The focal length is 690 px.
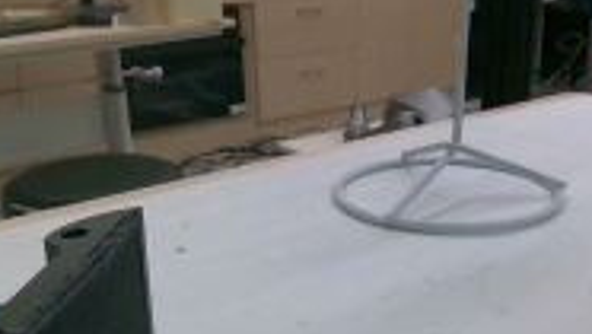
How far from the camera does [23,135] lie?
6.169ft

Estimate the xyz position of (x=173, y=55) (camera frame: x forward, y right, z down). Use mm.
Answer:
(2849, -489, -444)

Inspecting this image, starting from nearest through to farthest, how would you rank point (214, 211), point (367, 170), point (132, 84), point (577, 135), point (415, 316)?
point (415, 316) < point (214, 211) < point (367, 170) < point (577, 135) < point (132, 84)

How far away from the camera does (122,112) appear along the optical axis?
2.036 metres

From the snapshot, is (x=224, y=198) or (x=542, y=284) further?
(x=224, y=198)

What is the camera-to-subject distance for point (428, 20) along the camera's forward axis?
3.575 m

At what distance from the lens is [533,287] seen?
11.46 inches

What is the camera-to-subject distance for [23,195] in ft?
3.832

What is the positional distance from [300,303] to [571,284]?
118 millimetres

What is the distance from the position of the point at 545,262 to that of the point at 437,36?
3454 millimetres

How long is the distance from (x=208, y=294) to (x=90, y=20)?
151.3 centimetres

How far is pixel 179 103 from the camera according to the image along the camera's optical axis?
2914 millimetres

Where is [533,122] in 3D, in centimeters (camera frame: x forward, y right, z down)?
(59.2, 20.6, -3.8)

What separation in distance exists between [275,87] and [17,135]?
4.734ft

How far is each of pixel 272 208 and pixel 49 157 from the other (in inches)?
67.06

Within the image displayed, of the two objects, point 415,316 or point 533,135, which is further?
point 533,135

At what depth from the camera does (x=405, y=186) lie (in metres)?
0.434

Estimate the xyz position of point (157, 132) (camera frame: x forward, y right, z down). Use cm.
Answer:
(286.7, -56.1, -13.8)

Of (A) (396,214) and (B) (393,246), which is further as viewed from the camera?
(A) (396,214)

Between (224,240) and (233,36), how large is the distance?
2709 mm

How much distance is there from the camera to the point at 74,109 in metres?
1.990

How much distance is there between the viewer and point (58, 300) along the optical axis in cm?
7.5

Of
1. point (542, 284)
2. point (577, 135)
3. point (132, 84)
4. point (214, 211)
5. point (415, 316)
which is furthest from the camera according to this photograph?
point (132, 84)
